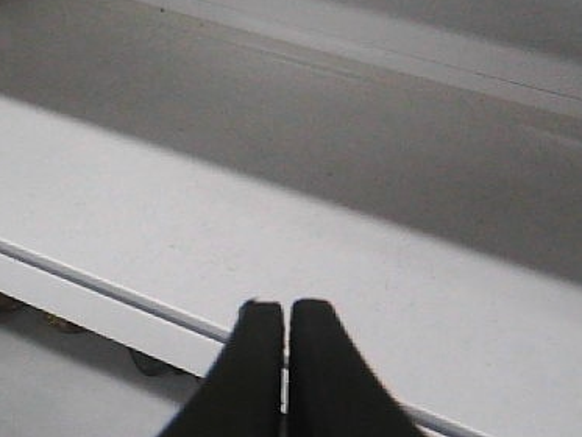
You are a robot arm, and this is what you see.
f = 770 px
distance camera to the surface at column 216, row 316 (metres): 0.47
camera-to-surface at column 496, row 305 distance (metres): 0.49
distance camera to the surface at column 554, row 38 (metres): 0.62
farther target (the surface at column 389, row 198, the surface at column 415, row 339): surface at column 389, row 198
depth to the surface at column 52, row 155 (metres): 0.58
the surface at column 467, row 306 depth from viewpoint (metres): 0.49
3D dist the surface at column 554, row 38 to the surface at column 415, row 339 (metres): 0.30
